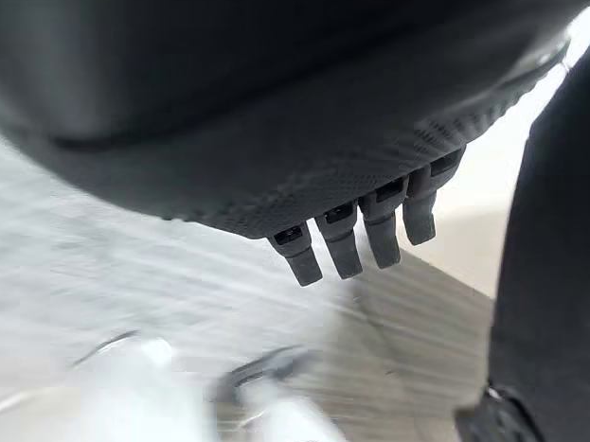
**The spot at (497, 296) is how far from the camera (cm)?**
7.7

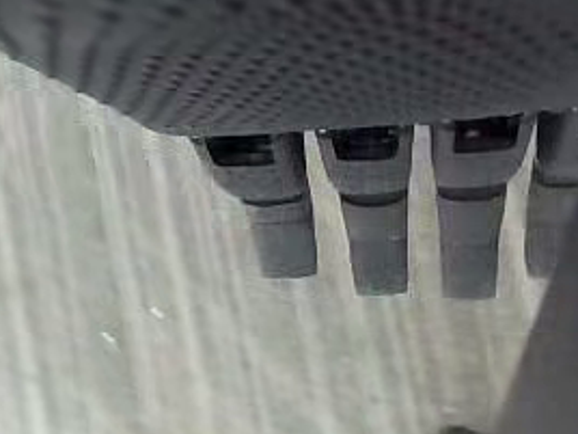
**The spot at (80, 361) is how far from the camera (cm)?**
63.7

